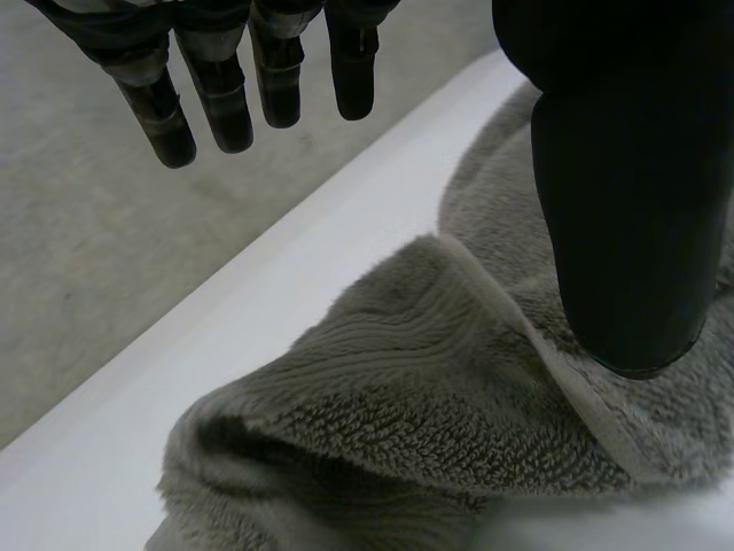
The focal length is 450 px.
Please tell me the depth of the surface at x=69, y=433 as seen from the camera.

Approximately 47.7 centimeters.

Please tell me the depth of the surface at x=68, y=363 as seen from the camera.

Approximately 59.3 centimeters.

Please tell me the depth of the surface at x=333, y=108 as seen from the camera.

Approximately 77.7 centimeters.

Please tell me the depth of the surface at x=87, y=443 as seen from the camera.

Approximately 42.6 centimeters.

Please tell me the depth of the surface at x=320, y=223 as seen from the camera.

Approximately 61.6 centimeters.

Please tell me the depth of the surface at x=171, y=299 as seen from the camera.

Approximately 65.7 centimeters.

